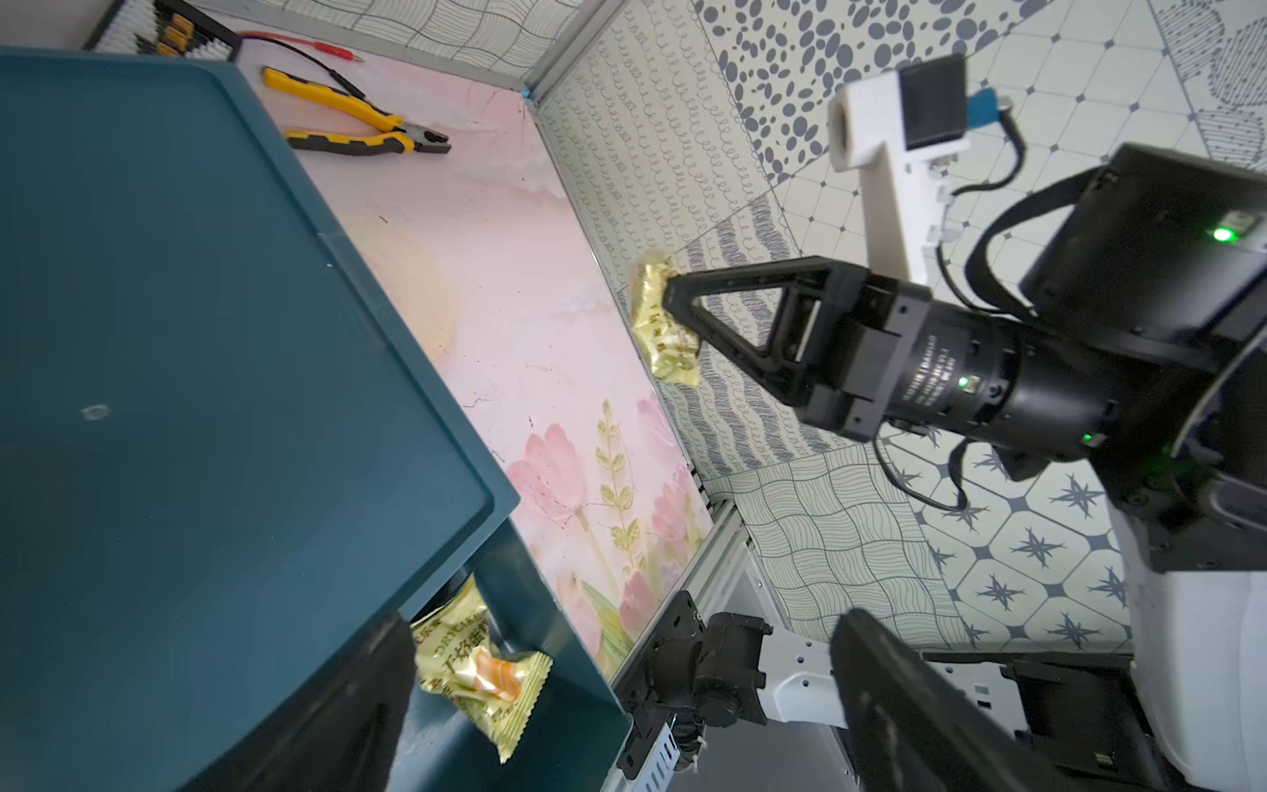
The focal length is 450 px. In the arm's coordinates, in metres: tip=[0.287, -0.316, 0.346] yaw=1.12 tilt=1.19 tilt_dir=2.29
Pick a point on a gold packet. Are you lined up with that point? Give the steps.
Gold packet: pixel (666, 342)
Where the gripper would land if it went straight down: (417, 656)
Offset right in the picture ≈ 0.070 m
Offset up in the picture ≈ 0.133 m
Picture right, in the arm's axes = (cos(yaw), sin(yaw)) = (cos(1.12), sin(1.12)) = (0.436, 0.900)
Picture up, in the arm's axes = (-sin(yaw), cos(yaw)) = (-0.900, 0.436)
Move = offset right · picture right + offset up · picture up = 0.070 · (0.436, 0.900) + 0.133 · (-0.900, 0.436) = (-0.089, 0.121) m
Goal = tip + move = (0.287, -0.316) + (-0.089, 0.121) = (0.198, -0.195) m
Length of the move = √((-0.089)² + 0.121²) = 0.150 m
Lined up (within 0.02 m)? 0.150 ≥ 0.02, so no
